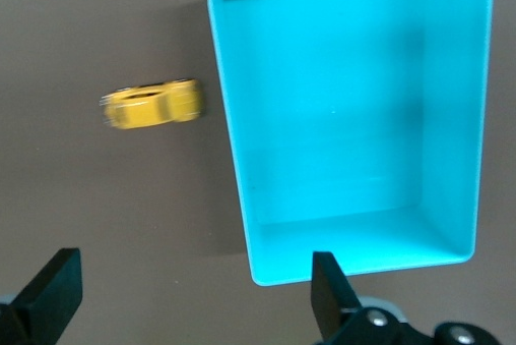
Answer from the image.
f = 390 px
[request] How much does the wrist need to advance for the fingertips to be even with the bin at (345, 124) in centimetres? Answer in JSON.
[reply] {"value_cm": 31.4}
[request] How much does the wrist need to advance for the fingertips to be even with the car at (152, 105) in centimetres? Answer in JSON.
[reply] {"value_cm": 25.1}
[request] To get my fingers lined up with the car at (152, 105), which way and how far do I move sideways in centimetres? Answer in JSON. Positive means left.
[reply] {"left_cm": 6.2}
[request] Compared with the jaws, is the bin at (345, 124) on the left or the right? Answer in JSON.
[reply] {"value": "right"}
